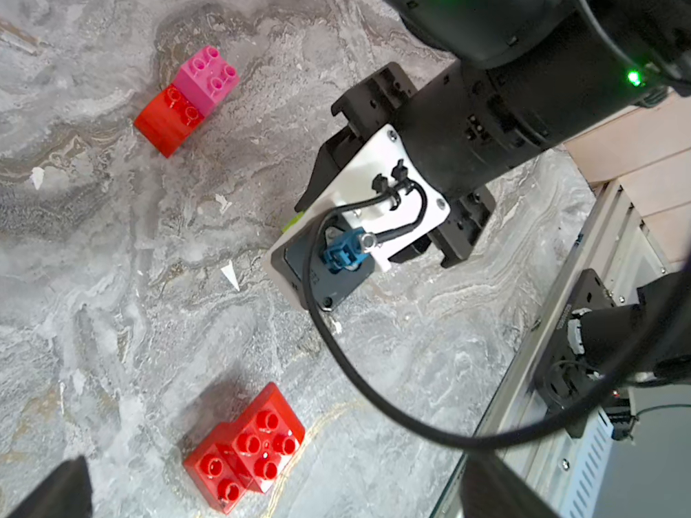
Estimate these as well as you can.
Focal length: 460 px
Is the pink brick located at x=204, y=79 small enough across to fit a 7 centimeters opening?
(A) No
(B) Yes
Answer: B
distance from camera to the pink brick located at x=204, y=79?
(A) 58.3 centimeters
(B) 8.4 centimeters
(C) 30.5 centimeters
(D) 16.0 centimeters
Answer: C
